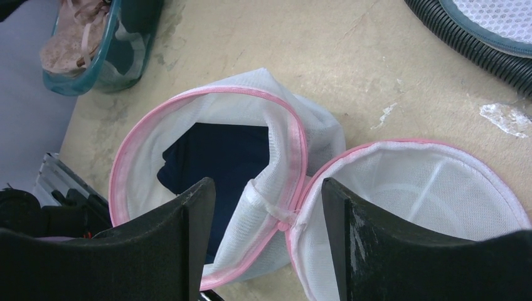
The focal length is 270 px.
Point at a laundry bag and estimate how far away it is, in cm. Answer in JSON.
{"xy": [250, 118], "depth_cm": 20.8}
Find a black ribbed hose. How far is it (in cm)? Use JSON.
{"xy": [510, 67], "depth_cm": 17.5}
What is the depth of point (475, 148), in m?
0.197
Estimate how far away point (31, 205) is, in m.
0.387
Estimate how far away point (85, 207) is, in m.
0.471
